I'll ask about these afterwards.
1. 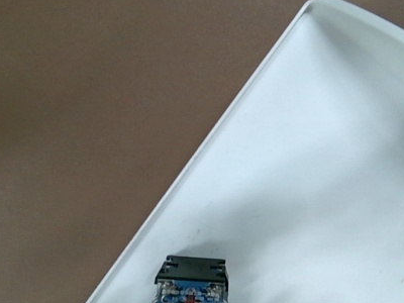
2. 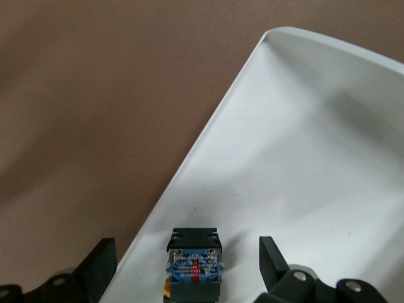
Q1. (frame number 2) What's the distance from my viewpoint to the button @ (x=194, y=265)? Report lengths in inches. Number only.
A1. 6.3

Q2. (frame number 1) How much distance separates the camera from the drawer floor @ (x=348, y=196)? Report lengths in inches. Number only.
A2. 8.0

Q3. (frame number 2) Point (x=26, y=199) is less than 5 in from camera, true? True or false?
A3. False

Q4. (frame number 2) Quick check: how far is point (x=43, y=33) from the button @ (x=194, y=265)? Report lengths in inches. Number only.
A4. 9.6

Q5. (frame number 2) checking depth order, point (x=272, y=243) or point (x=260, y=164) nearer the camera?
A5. point (x=272, y=243)

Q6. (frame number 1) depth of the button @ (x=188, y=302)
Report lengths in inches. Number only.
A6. 7.5

